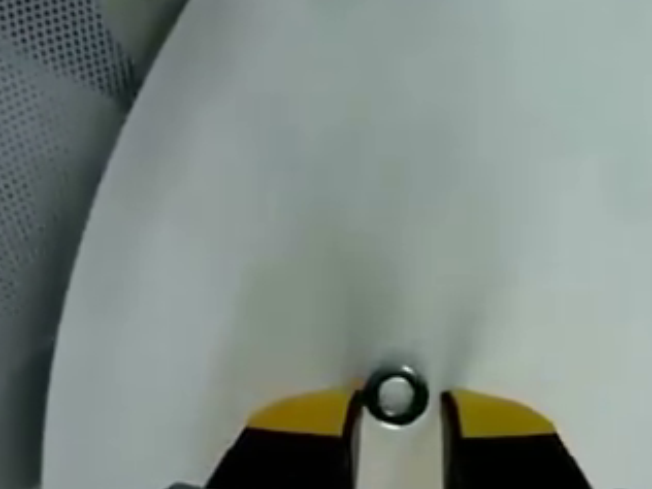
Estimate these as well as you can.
How far would I have to move to get from point (457,236) to point (250,31) in a straight line? Give it in millimetres.

111 millimetres

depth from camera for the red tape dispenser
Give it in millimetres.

I can't answer that: there isn't a red tape dispenser in the photo.

What's the z-distance of point (426,471) from the camera? Give it in millimetres.

120 millimetres

